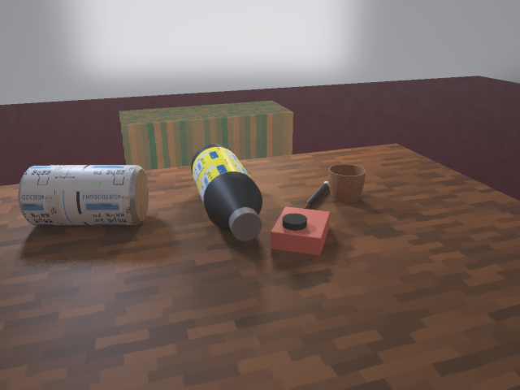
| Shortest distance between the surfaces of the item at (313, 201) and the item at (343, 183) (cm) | 0.9 cm |
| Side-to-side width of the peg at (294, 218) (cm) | 2.5 cm |
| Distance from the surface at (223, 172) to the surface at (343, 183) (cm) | 15.1 cm |
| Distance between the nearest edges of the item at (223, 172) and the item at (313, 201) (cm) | 5.9 cm |
